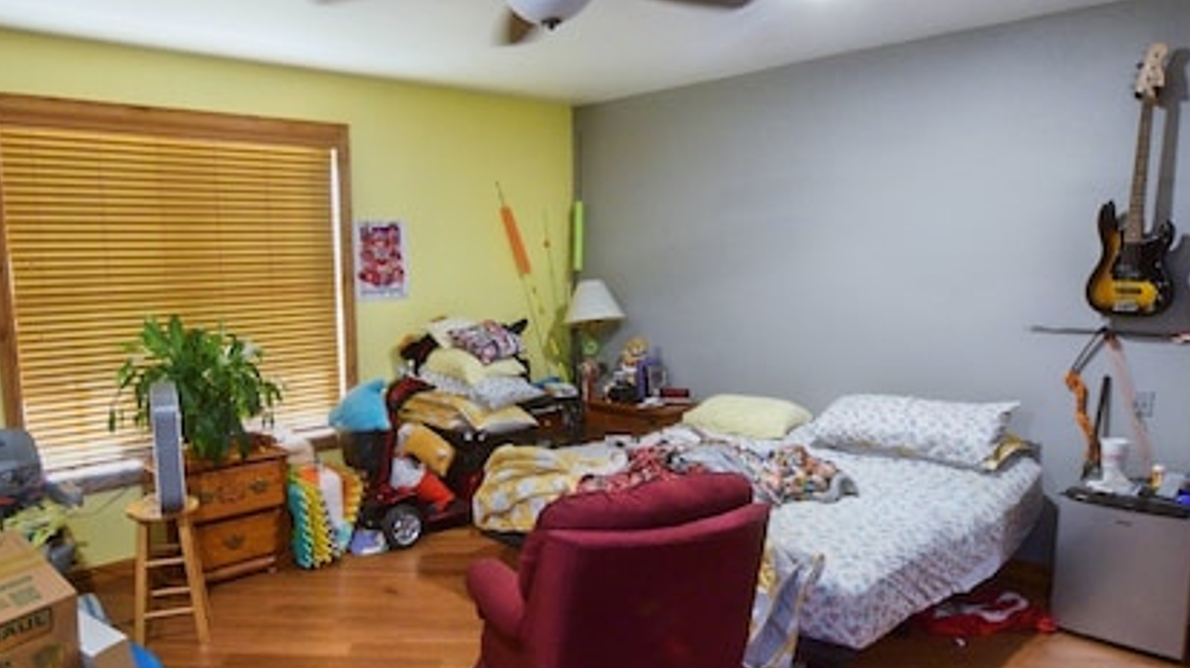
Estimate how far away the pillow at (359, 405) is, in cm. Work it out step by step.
Edges: (329, 415), (389, 415)
Real span ≈ 32.1 cm
Apparent span = 389 − 329 = 60 px
Focal length ≈ 800 px
Depth = focal length × real span ÷ apparent span = 800 × 32.1 ÷ 60 = 428.0 cm
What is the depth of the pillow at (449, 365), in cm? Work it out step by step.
Edges: (427, 357), (486, 374)
Real span ≈ 34.7 cm
Apparent span = √((486 − 427)² + (374 − 357)²) = 61 px
Depth = focal length × real span ÷ apparent span = 800 × 34.7 ÷ 61 = 455.1 cm
